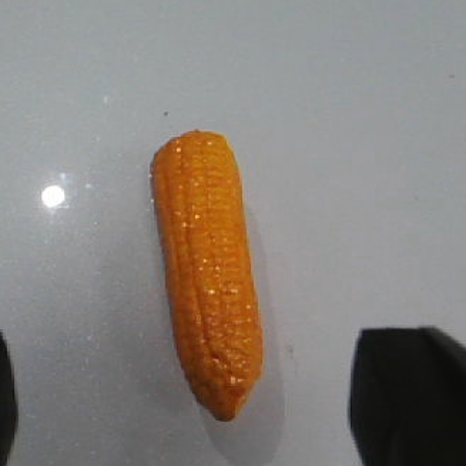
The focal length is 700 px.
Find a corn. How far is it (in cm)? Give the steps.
Pixel: (195, 183)
Endpoints: (188, 133), (230, 419)
Size in pixels = sqrt((230 - 188)^2 + (419 - 133)^2) = 289 px
Real size ≈ 13.4 cm
Distance = focal length * real size / size in pixels = 700 * 13.4 / 289 = 32.5 cm
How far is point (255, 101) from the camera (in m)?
0.398
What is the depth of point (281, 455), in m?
0.304
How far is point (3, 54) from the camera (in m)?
0.429
